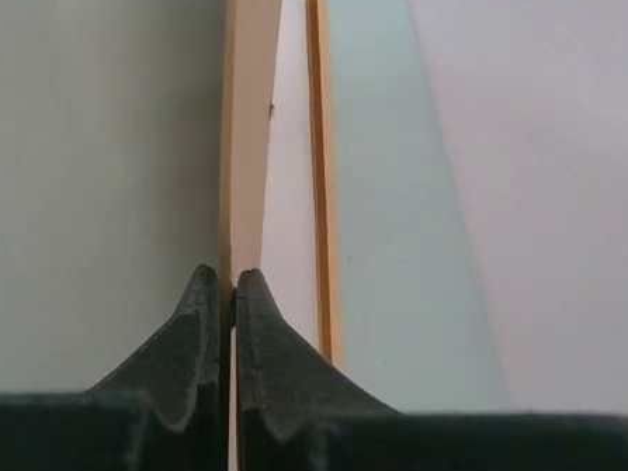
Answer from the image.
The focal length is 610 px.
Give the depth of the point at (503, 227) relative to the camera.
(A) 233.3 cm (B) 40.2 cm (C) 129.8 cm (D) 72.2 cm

(D) 72.2 cm

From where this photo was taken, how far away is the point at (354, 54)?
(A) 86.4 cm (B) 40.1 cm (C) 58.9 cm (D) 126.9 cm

(C) 58.9 cm

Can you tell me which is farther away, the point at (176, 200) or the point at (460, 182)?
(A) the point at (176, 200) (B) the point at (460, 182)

(B) the point at (460, 182)

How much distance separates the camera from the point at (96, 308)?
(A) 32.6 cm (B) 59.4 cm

(A) 32.6 cm

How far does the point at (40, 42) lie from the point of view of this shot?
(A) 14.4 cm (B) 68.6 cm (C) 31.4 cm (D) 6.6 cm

(C) 31.4 cm

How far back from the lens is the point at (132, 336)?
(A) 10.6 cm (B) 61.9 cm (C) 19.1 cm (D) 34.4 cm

(D) 34.4 cm

